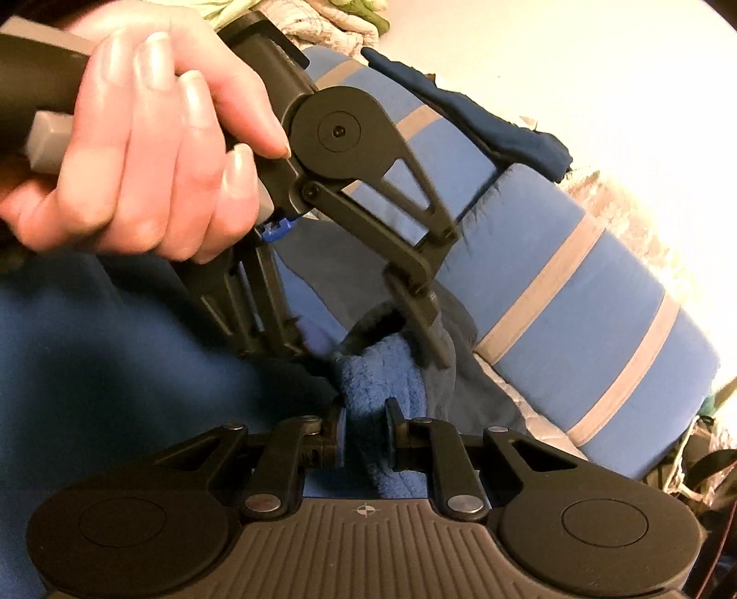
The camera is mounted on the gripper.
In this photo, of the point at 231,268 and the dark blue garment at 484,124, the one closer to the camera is the point at 231,268.
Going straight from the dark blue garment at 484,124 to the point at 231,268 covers 57.8 cm.
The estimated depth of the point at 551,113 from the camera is 68.0 cm.
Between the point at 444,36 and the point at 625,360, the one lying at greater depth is the point at 444,36.
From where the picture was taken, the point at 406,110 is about 55.6 cm away.
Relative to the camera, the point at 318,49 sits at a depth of 60.2 cm.
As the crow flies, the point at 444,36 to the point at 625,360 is 98.0 cm.
